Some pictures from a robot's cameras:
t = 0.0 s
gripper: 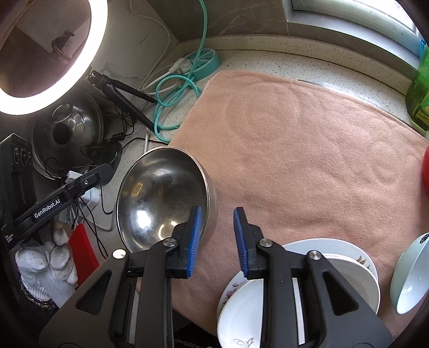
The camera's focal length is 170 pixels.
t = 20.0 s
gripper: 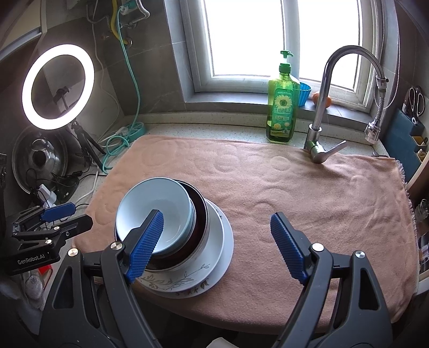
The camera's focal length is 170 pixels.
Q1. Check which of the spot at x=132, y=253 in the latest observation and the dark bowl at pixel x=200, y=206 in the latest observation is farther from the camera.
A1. the dark bowl at pixel x=200, y=206 in the latest observation

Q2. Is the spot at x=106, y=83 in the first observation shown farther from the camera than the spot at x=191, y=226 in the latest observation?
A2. yes

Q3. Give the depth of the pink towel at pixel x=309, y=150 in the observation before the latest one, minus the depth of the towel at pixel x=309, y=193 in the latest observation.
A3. -127 mm

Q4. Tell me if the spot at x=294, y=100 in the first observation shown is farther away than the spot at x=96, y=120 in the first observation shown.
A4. no

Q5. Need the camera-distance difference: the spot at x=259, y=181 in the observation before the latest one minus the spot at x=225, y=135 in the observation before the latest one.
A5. -40 mm

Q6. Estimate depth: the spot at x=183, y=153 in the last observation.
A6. 447 mm

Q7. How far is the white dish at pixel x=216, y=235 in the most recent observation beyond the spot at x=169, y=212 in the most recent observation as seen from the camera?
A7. 35 mm

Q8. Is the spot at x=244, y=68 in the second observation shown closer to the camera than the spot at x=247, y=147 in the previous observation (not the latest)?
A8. no

